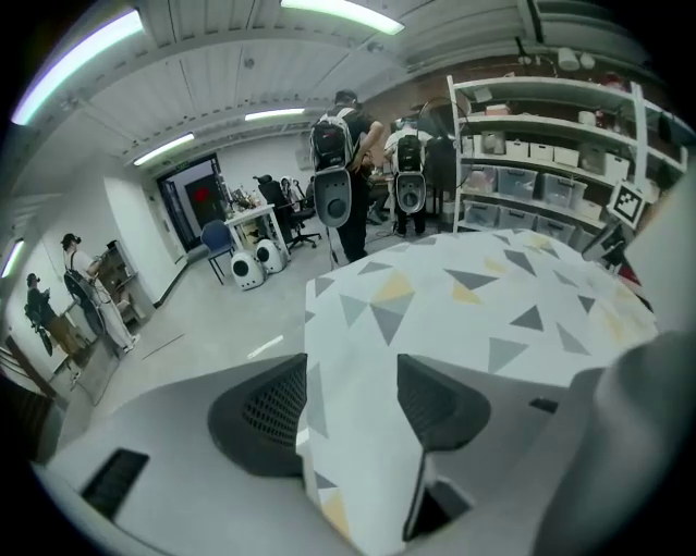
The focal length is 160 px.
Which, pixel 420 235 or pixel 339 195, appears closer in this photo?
pixel 339 195

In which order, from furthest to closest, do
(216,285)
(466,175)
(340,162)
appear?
(216,285), (466,175), (340,162)

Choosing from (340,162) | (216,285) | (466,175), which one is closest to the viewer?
(340,162)

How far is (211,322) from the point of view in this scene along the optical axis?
4.802 feet

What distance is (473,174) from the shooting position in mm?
1472

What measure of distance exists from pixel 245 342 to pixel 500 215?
2.971 metres

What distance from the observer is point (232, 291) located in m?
1.902

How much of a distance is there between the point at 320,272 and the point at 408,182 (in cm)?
147.1

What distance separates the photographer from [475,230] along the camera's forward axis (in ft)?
6.111

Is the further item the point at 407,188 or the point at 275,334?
the point at 407,188

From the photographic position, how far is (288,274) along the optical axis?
76.99 inches

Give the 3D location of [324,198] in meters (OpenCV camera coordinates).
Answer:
(-0.204, -0.673, 1.310)

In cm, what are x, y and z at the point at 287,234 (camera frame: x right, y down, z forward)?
(-104.2, -74.6, 268.6)

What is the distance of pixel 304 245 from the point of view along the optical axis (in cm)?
265.8

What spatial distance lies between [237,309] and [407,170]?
8.102ft

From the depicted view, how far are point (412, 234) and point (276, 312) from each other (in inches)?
80.87

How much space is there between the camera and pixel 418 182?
1.677 m

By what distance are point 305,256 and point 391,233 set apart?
4.391 feet

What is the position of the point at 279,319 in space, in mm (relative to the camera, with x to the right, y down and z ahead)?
(-598, 360, 1358)

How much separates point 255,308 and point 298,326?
616mm

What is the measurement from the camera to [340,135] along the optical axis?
3.420 ft

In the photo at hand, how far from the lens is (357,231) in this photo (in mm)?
1600
